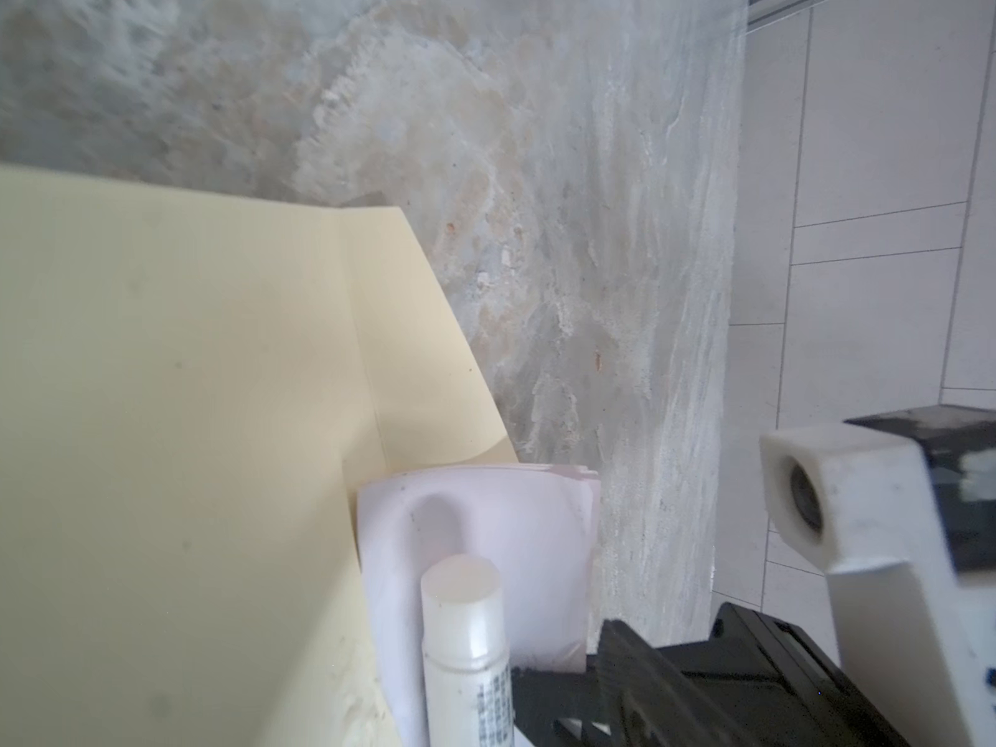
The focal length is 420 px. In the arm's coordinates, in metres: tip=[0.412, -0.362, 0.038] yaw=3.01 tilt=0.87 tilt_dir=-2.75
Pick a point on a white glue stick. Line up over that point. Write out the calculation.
White glue stick: pixel (467, 655)
Where the gripper would land: (356, 591)
Error right in the image ≈ 0.016 m
Error up in the image ≈ -0.014 m
Image right, in the arm's axes = (cos(yaw), sin(yaw)) = (cos(3.01), sin(3.01)) = (-0.991, 0.131)
Image up, in the arm's axes = (-sin(yaw), cos(yaw)) = (-0.131, -0.991)
Move = error right · image right + error up · image up = 0.016 · (-0.991, 0.131) + (-0.014) · (-0.131, -0.991) = (-0.014, 0.016) m
New position = tip + move = (0.412, -0.362) + (-0.014, 0.016) = (0.398, -0.346) m
Distance to move = √((-0.014)² + 0.016²) = 0.021 m
Already lined up (within 0.02 m)? 0.021 ≥ 0.02, so no
